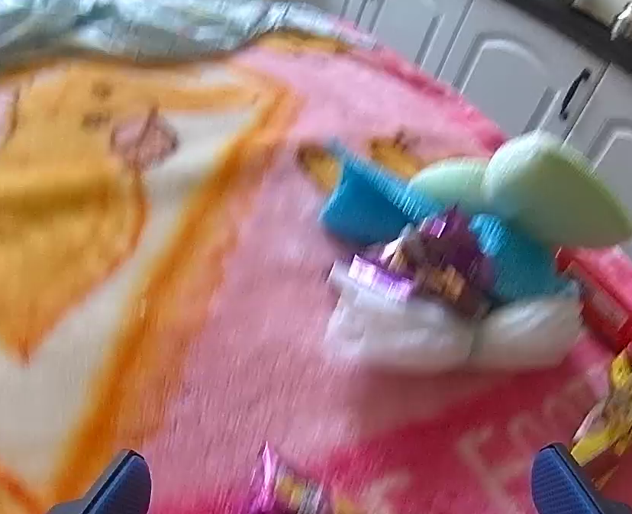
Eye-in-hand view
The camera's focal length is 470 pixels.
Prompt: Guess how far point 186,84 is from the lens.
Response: roughly 390 millimeters

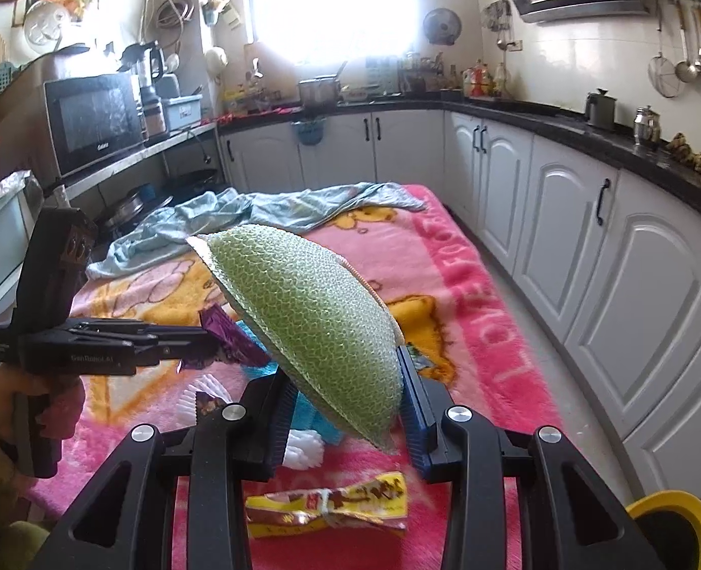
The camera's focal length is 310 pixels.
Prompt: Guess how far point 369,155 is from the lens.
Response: roughly 1624 millimeters

